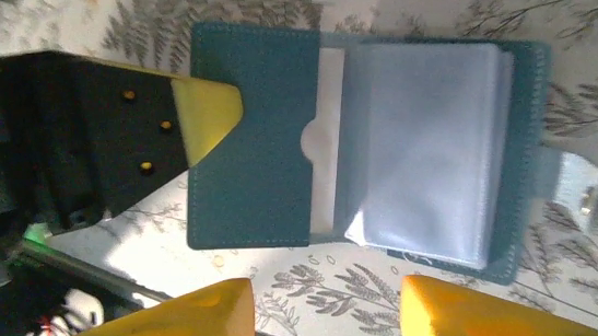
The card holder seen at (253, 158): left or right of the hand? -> Left, as far as I can tell.
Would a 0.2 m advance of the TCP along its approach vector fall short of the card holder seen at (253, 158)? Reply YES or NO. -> NO
